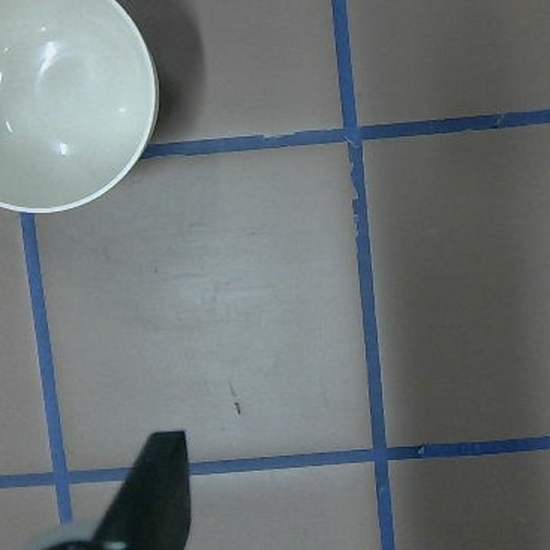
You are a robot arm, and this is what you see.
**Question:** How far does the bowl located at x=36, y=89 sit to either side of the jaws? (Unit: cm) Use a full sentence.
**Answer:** Centering the tool tip on the bowl located at x=36, y=89 calls for a sideways translation of 23cm left.

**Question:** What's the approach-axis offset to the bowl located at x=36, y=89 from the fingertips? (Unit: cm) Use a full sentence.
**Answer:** The gripper's remaining advance to be level with the bowl located at x=36, y=89 is 35cm.

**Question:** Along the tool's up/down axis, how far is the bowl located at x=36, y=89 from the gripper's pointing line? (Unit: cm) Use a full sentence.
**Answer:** The vertical component of the bowl located at x=36, y=89's offset from the gripper axis, in the wrist image, is 9cm up.

